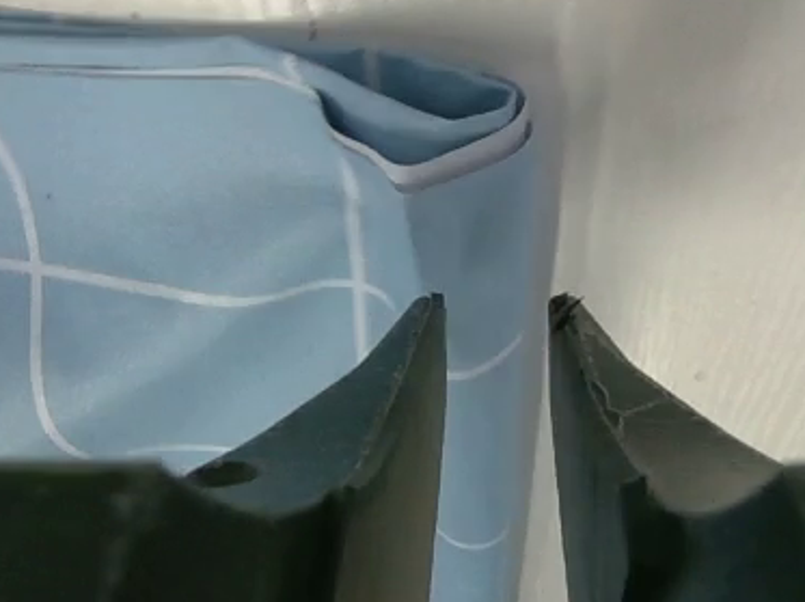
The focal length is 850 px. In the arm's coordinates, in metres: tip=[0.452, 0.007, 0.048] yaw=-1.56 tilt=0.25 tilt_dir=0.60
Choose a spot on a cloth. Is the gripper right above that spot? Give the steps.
Cloth: pixel (111, 240)
Spot straight below the gripper: (512, 232)
Offset right in the picture ≈ -0.091 m
Offset up in the picture ≈ -0.017 m
Picture right, in the arm's axes = (cos(yaw), sin(yaw)) = (cos(-1.56), sin(-1.56)) = (0.011, -1.000)
Picture up, in the arm's axes = (-sin(yaw), cos(yaw)) = (1.000, 0.011)
Move = offset right × picture right + offset up × picture up = -0.091 × (0.011, -1.000) + (-0.017) × (1.000, 0.011) = (-0.018, 0.091) m
Goal = tip + move = (0.452, 0.007) + (-0.018, 0.091) = (0.434, 0.098) m
Distance to move = √((-0.018)² + 0.091²) = 0.093 m
Lined up (within 0.02 m)? 0.093 ≥ 0.02, so no
